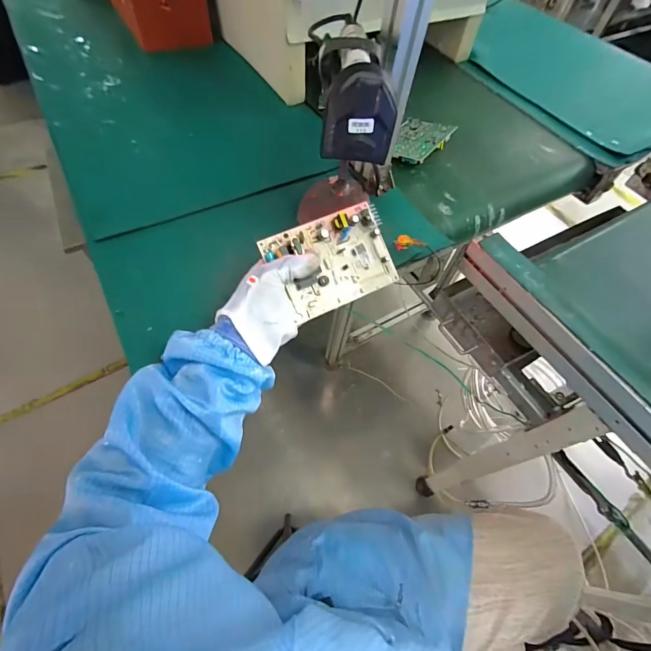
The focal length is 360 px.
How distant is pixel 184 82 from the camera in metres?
0.729

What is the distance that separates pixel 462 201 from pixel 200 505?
55.7 cm

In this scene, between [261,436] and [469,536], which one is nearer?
[469,536]

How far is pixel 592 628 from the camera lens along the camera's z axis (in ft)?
2.409

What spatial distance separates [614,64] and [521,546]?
1.106 m

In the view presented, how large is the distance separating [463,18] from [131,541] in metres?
1.052

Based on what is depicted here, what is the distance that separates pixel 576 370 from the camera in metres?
0.445

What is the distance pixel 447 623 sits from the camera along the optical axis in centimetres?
41.1

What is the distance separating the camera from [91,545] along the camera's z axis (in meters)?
0.239

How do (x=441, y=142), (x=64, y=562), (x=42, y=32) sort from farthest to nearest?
1. (x=42, y=32)
2. (x=441, y=142)
3. (x=64, y=562)

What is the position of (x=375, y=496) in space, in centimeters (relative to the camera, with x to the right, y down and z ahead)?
(16.4, 56.1, 117.3)

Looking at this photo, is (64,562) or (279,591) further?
(279,591)

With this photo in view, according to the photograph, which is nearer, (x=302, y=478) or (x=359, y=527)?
(x=359, y=527)

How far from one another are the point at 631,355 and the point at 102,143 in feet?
2.666

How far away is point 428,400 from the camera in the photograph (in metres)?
1.213

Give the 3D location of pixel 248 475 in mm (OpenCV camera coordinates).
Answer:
(-281, 549, 1307)

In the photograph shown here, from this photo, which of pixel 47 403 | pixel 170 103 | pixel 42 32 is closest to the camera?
pixel 170 103

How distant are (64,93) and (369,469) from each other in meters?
1.232

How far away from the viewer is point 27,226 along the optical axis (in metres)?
1.674

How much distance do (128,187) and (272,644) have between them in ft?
1.918

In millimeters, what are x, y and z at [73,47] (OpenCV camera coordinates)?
(-530, -585, 752)

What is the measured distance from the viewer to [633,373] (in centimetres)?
40.4

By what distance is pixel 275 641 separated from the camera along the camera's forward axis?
0.617 feet
